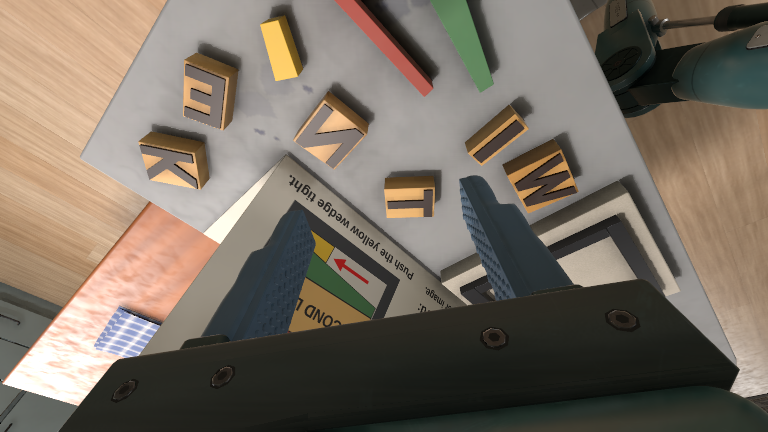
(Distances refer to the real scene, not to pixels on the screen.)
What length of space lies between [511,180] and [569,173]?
52 millimetres

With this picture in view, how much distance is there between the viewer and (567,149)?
0.315m

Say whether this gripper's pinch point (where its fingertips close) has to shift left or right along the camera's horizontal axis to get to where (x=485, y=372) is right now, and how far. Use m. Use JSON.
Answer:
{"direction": "right", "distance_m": 0.016}

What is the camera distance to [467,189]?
133 mm

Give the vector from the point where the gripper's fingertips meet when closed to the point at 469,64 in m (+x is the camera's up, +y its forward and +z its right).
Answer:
(0.114, 0.098, 0.065)

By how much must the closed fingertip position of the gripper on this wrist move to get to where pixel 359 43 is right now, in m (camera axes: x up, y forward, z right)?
(0.135, 0.109, -0.019)

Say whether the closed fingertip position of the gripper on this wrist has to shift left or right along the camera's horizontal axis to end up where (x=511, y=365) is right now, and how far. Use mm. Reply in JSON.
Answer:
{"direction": "right", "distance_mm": 20}

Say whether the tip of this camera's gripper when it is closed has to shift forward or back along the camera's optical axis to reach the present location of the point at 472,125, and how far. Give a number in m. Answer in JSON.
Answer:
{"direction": "forward", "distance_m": 0.150}

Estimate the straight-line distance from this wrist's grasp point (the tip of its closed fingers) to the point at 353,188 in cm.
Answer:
20.5

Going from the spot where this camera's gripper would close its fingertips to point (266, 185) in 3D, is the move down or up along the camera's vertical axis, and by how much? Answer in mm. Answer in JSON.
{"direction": "up", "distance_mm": 27}

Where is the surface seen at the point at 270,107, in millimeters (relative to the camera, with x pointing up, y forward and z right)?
(98, 298, -102)

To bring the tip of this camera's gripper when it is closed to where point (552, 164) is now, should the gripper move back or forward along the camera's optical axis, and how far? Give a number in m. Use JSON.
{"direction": "forward", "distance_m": 0.146}

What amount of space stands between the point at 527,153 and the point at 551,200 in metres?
0.055

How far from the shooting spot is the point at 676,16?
951 millimetres

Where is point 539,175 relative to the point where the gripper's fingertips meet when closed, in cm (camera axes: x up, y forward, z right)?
(3.6, 15.4, 14.5)

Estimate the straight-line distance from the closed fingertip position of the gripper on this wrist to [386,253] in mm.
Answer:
241

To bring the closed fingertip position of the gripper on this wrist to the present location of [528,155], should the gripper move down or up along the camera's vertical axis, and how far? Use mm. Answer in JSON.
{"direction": "up", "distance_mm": 56}

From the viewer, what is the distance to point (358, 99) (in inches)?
11.45

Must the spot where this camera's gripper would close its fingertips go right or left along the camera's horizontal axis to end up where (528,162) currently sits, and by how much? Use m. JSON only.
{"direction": "right", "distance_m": 0.134}

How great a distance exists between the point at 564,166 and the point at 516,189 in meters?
0.045
